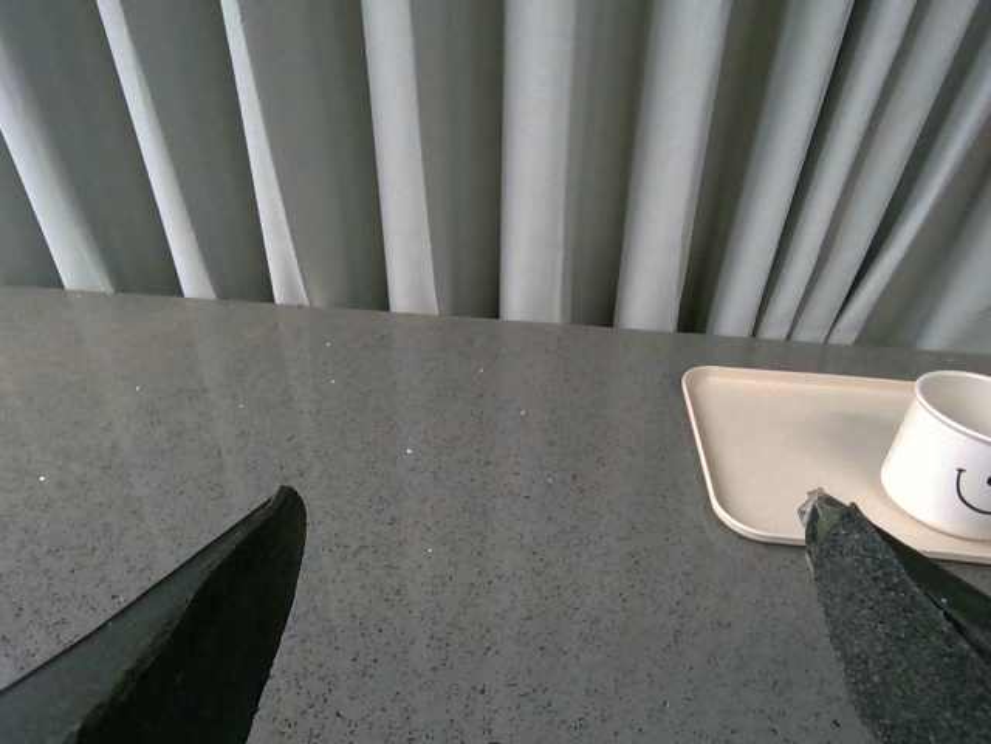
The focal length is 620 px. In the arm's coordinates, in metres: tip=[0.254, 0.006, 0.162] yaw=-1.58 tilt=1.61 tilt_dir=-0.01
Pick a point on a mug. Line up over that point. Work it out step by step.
Mug: at (945, 473)
Where the gripper would land: below the picture
Offset right in the picture: about 0.300 m
Offset up in the picture: about 0.255 m
Picture right, in the arm's axes = (cos(yaw), sin(yaw)) = (cos(-1.58), sin(-1.58)) = (-0.009, -1.000)
Picture up, in the arm's axes = (-sin(yaw), cos(yaw)) = (1.000, -0.009)
Move = offset right * picture right + offset up * picture up = 0.300 * (-0.009, -1.000) + 0.255 * (1.000, -0.009) = (0.252, -0.302) m
Goal = tip + move = (0.254, 0.006) + (0.252, -0.302) = (0.506, -0.296) m
Distance to move = sqrt(0.252^2 + (-0.302)^2) = 0.393 m
Already lined up (within 0.02 m)? 0.393 >= 0.02, so no
